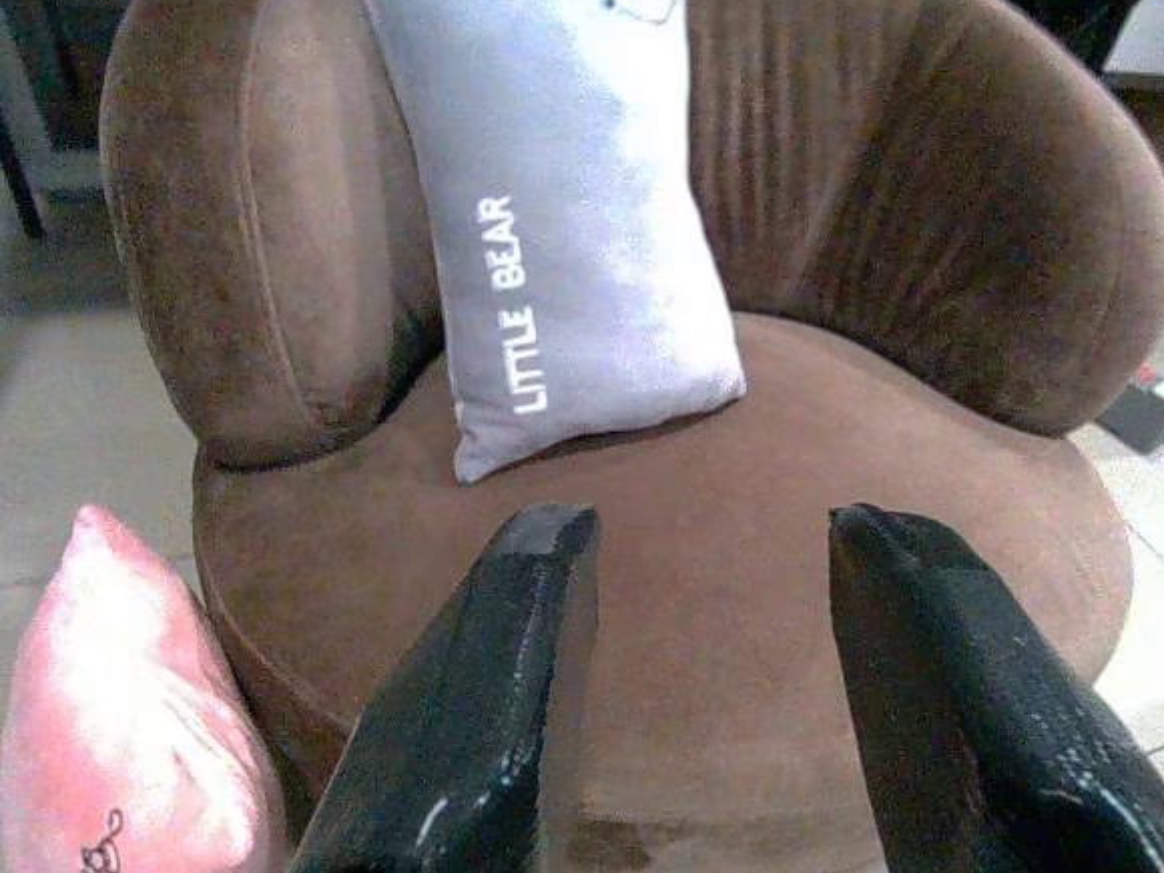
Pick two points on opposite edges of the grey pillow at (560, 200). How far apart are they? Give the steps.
Real size ≈ 20.3 cm
Opposite edges: (430, 226), (690, 176)
Apparent size = √((690 − 430)² + (226 − 176)²) = 265 px
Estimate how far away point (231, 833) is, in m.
0.43
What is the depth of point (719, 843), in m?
0.53
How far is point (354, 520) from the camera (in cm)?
56.8
